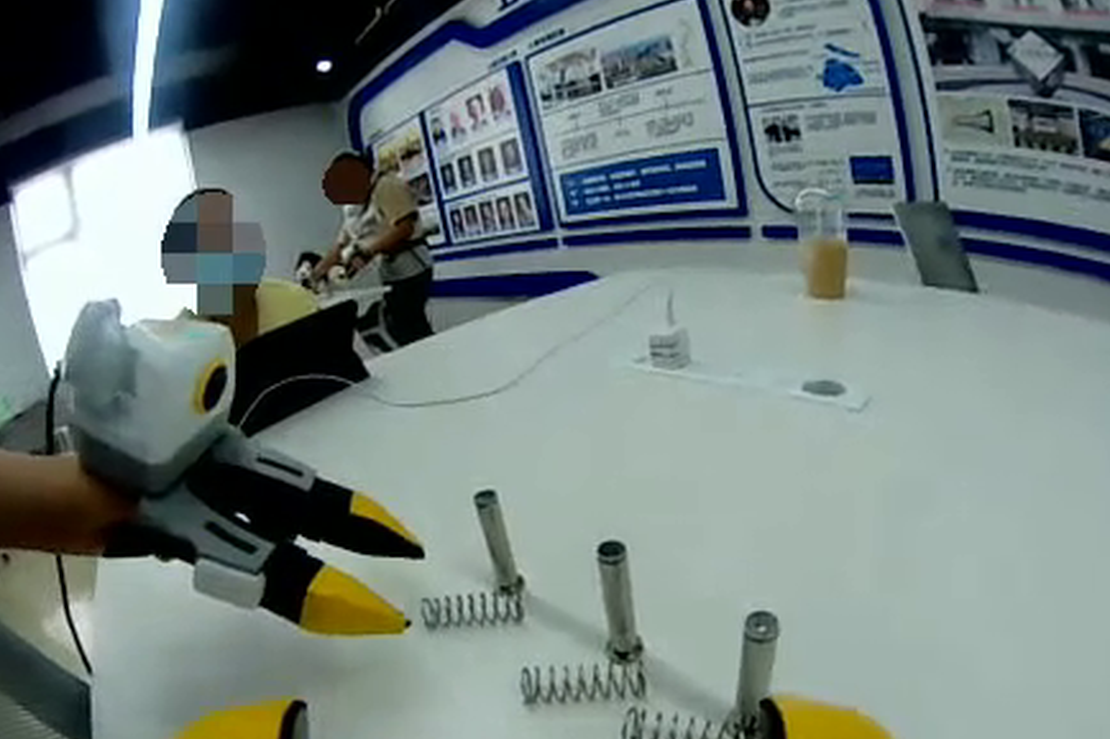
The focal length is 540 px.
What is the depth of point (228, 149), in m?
3.607
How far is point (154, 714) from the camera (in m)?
0.216
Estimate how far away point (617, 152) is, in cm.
237.2
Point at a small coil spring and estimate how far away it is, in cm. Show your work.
Location: (466, 607)
Opposite edges: (423, 612), (523, 607)
Size in pixels = √((523 - 423)² + (612 - 607)²) = 100 px
Actual size ≈ 5.2 cm
Depth = focal length × actual size / size in pixels = 540 × 5.2 / 100 = 28.1 cm
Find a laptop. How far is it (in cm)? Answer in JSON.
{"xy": [927, 218], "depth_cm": 87.4}
